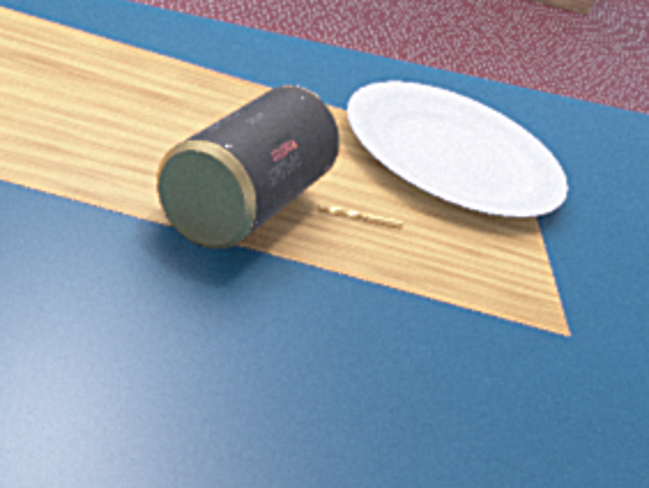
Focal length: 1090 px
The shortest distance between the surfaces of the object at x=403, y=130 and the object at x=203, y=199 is 6 centimetres.
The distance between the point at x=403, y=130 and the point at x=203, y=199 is 26 centimetres.
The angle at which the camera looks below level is 32 degrees.
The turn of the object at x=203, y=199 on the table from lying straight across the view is 63 degrees.
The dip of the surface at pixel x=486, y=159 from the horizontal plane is 1 degree.
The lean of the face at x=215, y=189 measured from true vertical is 0 degrees.
